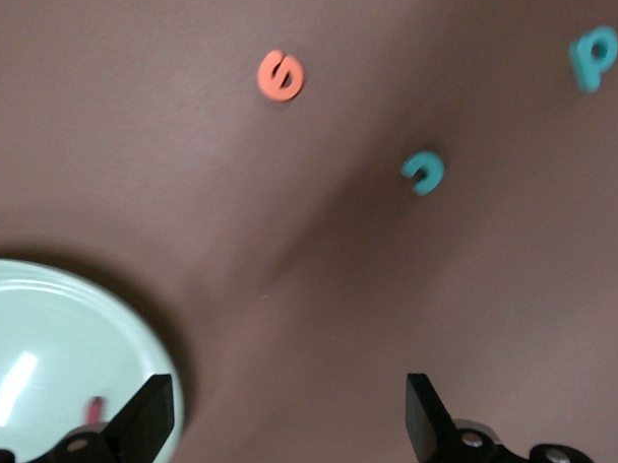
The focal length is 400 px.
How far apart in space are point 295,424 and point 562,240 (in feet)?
0.776

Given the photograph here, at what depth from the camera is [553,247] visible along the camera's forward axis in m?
0.273

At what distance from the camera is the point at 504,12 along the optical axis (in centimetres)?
23.2

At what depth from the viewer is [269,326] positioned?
273mm

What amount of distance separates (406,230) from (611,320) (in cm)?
18.1

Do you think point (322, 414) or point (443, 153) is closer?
point (443, 153)

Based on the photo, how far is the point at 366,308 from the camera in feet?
0.901

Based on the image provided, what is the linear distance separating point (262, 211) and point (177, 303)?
0.277ft

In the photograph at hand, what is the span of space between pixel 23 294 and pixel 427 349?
0.892 feet

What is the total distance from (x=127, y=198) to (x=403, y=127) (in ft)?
0.577

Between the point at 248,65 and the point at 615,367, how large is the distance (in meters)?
0.352

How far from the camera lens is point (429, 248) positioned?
10.50 inches

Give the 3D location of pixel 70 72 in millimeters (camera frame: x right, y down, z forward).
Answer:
(-134, -90, 223)

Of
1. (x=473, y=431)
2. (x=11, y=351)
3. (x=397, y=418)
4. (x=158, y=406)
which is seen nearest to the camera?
(x=473, y=431)

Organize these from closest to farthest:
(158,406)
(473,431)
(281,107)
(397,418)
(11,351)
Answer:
(473,431) → (158,406) → (281,107) → (11,351) → (397,418)

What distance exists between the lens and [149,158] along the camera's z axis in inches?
9.37

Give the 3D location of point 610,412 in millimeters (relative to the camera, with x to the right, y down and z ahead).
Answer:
(247, 149, 315)

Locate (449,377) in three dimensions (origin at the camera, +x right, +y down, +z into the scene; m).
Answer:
(0.107, 0.111, 0.295)

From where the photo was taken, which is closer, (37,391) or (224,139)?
(224,139)

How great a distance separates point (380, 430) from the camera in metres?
0.302

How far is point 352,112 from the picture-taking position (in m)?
0.240

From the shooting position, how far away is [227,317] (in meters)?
0.268

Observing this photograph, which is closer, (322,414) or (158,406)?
(158,406)
